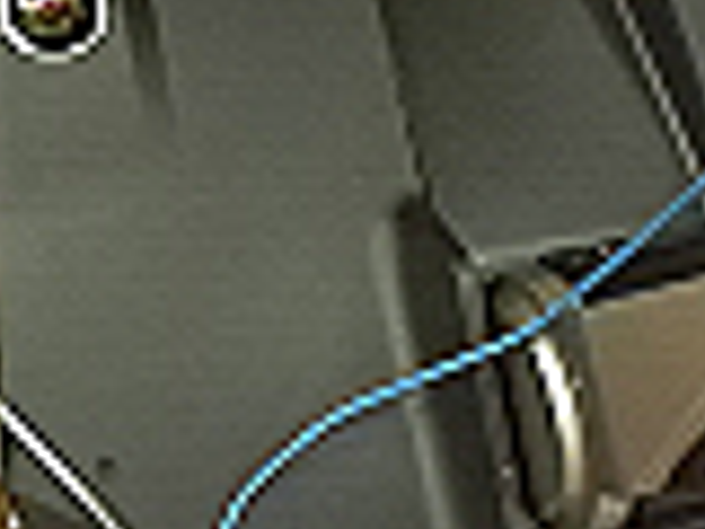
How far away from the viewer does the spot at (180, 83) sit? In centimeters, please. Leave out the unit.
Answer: 42.4
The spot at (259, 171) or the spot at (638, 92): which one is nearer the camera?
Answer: spot at (259, 171)
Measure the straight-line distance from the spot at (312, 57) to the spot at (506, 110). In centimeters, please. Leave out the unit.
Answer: 12.6
